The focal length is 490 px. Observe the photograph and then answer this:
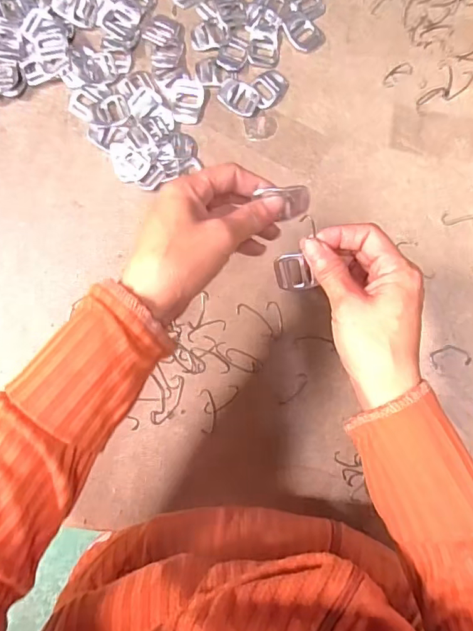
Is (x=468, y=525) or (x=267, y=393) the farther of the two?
(x=267, y=393)

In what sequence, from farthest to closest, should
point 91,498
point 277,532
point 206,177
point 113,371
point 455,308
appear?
point 455,308, point 91,498, point 277,532, point 206,177, point 113,371

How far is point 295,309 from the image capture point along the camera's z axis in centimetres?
46.0

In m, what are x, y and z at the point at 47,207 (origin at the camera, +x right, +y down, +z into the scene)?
(-0.177, -0.101, 0.457)

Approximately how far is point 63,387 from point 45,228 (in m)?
0.251

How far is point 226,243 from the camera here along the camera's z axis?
0.944ft

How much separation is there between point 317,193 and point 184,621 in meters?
0.378

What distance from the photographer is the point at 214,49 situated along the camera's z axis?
0.476 m

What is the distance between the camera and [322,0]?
1.612 feet

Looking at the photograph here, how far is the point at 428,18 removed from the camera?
49.9cm

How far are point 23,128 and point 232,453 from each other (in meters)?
0.363

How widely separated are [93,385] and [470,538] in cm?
22.3

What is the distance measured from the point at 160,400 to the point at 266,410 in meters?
0.097

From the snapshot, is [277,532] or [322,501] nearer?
[277,532]

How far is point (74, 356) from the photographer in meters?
0.259

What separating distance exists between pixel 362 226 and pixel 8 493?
0.255m

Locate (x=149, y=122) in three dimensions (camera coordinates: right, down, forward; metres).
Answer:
(-0.082, -0.182, 0.460)

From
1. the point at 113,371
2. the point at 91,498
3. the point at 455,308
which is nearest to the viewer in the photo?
the point at 113,371

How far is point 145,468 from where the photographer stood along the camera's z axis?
0.438m

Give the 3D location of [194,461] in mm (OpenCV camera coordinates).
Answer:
(-39, 133, 444)

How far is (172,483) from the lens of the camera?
1.448 ft

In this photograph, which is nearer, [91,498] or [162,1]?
[91,498]

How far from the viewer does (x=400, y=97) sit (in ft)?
1.601
